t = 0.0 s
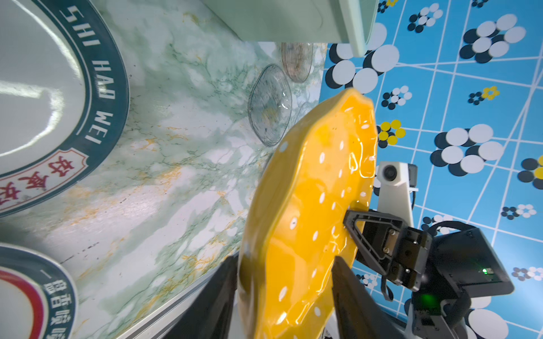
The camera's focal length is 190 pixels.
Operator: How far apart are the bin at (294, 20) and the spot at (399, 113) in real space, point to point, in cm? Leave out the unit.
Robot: 51.8
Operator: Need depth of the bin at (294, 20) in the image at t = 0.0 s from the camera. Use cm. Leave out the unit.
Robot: 22.5
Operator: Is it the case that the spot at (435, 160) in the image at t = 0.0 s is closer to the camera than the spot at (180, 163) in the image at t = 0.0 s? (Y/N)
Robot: N
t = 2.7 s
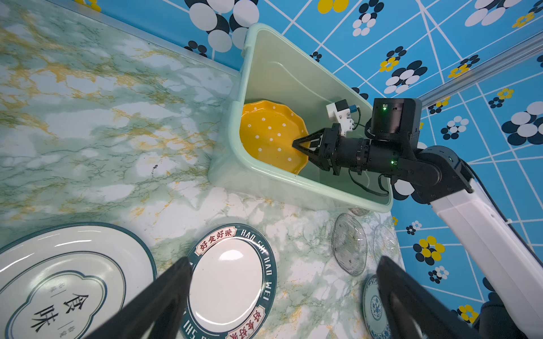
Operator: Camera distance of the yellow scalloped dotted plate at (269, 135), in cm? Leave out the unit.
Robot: 42.5
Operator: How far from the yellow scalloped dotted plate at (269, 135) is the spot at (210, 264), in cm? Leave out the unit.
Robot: 26.2
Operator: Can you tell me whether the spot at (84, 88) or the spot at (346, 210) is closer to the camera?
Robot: spot at (84, 88)
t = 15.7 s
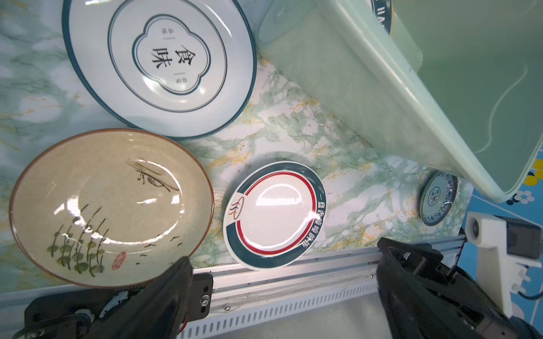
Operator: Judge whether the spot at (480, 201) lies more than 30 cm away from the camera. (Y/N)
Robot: Y
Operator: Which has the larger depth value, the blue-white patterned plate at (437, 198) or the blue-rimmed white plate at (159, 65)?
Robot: blue-white patterned plate
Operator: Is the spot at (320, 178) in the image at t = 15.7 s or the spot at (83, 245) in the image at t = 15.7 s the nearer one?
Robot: spot at (83, 245) in the image at t = 15.7 s
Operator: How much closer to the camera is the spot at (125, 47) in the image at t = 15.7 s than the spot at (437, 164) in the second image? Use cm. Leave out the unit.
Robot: 5.4
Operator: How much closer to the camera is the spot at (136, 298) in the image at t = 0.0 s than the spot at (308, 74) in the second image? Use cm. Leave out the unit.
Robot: 16.7
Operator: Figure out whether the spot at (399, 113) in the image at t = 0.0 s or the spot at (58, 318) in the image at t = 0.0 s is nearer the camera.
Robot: spot at (58, 318) in the image at t = 0.0 s
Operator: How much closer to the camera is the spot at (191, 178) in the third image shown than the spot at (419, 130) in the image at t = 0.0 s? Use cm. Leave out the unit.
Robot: 32.7
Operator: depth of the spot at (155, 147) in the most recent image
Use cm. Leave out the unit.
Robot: 22.2
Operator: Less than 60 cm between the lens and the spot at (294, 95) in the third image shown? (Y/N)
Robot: Y
